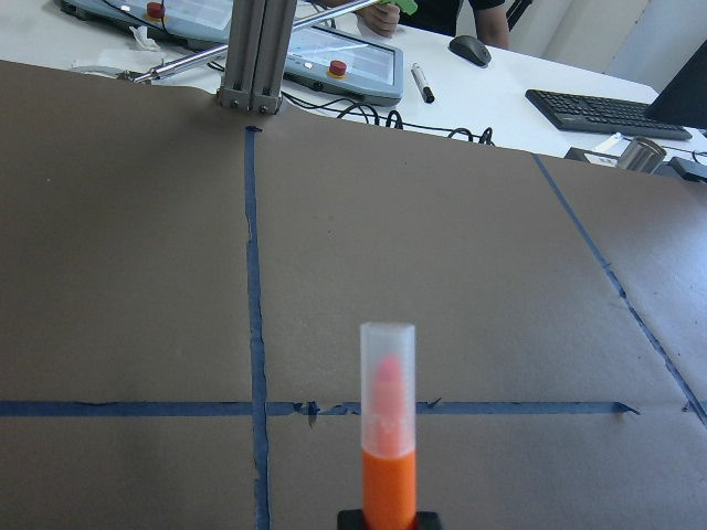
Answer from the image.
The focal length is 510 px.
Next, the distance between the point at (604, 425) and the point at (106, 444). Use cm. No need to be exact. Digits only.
37
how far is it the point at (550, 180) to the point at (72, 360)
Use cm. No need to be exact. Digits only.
60
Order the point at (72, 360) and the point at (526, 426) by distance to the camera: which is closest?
point at (72, 360)
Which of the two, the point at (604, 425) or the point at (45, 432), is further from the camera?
point at (604, 425)
